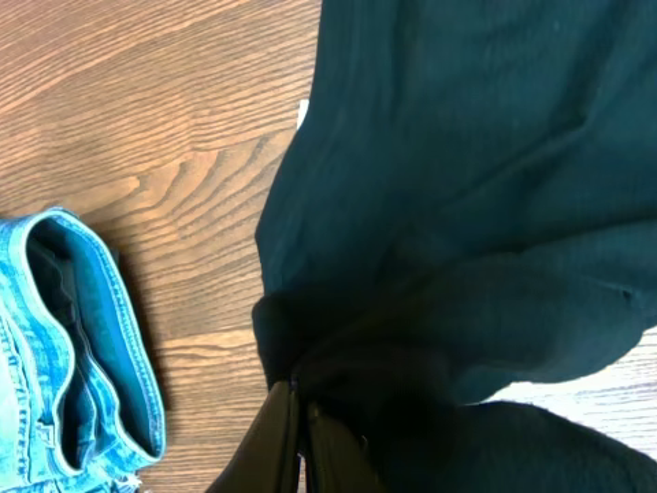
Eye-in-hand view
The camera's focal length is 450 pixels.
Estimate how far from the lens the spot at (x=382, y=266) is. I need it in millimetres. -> Roughly 269 mm.
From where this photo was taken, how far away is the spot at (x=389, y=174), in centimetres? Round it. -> Maybe 27 cm.
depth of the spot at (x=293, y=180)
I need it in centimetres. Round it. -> Its depth is about 28 cm.
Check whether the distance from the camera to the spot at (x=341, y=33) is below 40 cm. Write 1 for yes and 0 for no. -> 1
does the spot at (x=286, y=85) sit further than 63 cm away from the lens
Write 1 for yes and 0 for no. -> 0
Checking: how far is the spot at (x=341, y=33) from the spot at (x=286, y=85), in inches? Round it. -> ~2 in
